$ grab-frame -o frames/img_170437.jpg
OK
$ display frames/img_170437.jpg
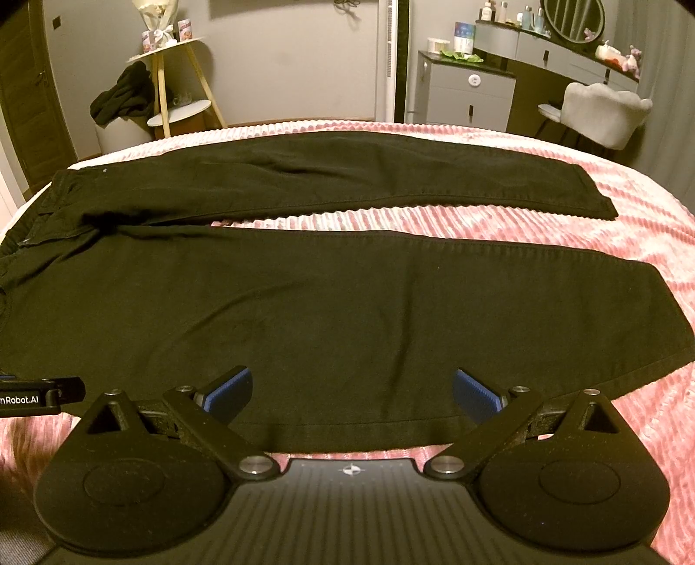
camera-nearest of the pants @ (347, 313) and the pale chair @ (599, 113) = the pants
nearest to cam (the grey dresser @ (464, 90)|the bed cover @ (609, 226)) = the bed cover
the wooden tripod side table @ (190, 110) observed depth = 141.0 centimeters
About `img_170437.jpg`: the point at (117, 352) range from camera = 21.2 centimeters
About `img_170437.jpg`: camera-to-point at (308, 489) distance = 5.0 centimeters
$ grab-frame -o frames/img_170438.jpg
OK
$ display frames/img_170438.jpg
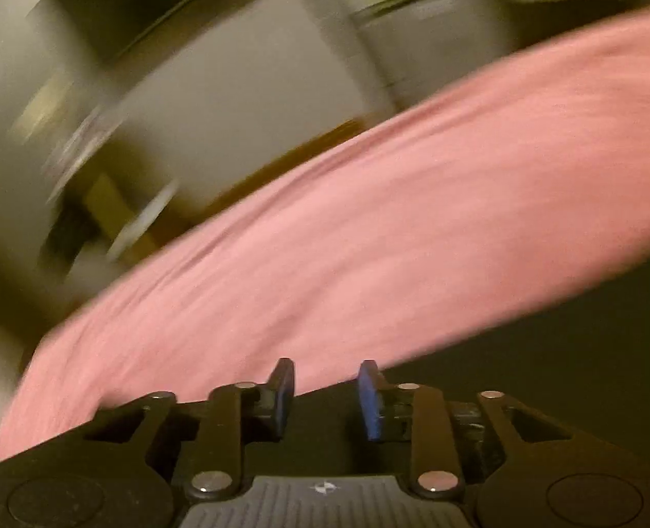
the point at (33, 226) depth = 176.8 centimeters
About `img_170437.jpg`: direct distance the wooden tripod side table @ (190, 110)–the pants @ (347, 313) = 179.5 centimeters
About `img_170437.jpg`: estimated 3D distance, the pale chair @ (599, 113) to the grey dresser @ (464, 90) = 62.9 centimeters
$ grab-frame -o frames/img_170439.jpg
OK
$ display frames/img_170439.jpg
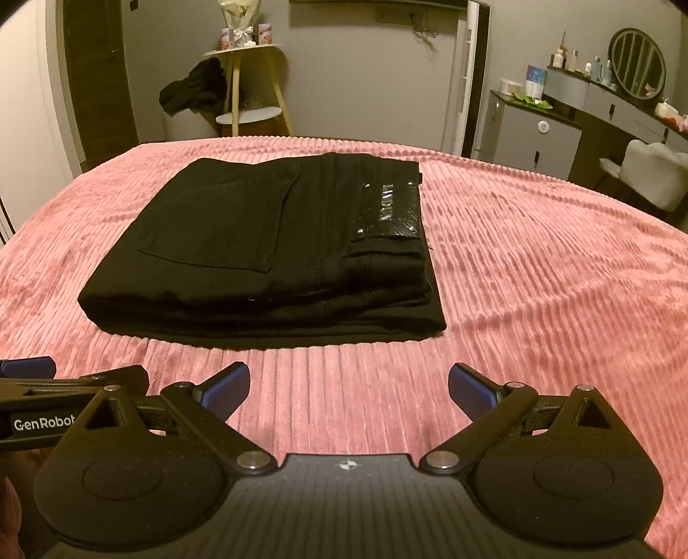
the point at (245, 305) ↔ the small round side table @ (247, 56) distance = 183.1 centimeters
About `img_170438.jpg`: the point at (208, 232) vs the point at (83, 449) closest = the point at (83, 449)
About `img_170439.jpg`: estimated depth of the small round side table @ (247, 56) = 138.5 centimeters
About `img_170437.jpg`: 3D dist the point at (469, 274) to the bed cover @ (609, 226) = 26.5 centimeters
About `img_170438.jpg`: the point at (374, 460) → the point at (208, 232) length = 34.3 centimeters
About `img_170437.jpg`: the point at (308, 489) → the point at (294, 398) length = 15.7 centimeters
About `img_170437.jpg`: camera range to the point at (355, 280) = 26.2 centimeters
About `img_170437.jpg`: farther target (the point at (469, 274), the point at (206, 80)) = the point at (206, 80)
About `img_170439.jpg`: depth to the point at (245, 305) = 23.3 centimeters
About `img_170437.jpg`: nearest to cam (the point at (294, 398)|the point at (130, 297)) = the point at (294, 398)
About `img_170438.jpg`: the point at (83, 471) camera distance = 5.0 centimeters
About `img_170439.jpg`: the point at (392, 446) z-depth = 19.0 centimeters
